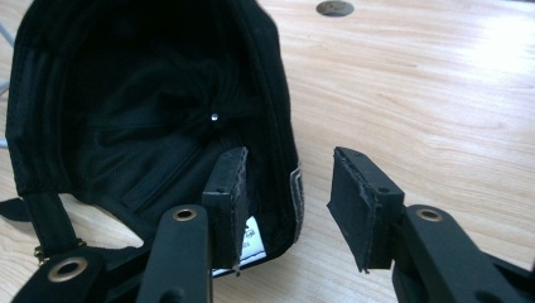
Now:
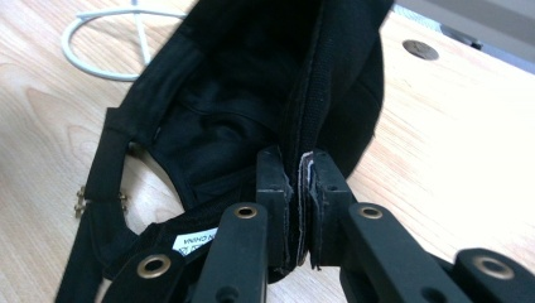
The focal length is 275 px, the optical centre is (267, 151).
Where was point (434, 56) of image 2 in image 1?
[350, 9]
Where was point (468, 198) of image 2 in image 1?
[392, 145]
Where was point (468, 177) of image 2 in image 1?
[391, 123]
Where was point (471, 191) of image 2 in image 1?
[394, 137]
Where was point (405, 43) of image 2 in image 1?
[320, 6]
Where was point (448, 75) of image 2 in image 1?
[365, 25]
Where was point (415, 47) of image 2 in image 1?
[332, 6]
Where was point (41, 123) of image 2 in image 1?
out of view
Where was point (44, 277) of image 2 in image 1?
out of view
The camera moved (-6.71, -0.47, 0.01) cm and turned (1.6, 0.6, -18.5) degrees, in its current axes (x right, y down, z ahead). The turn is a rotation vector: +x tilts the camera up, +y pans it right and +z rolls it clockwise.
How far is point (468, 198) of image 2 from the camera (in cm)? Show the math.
Same point in image 1: (392, 145)
Lens distortion: small
Without the rotation = (392, 145) rotated by (-1.6, -0.6, 18.5) degrees = (383, 192)
Disparity in x = 383 − 468 = -85 px
Pixels from centre = 383 − 267 = 116 px
Depth = (focal length × move right − pixels from centre × move ahead) / disparity = (275 × (-6.71) − 116 × 0.01) / (-85) = (-1845.25 − 1.16) / (-85) = -1846.41 / (-85) = 21.7 cm
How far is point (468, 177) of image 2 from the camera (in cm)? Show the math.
Same point in image 1: (391, 123)
Lens distortion: small
Without the rotation = (391, 123) rotated by (-1.6, -0.6, 18.5) degrees = (389, 171)
Disparity in x = 389 − 468 = -79 px
Pixels from centre = 389 − 267 = 122 px
Depth = (focal length × move right − pixels from centre × move ahead) / disparity = (275 × (-6.71) − 122 × 0.01) / (-79) = (-1845.25 − 1.22) / (-79) = -1846.47 / (-79) = 23.4 cm
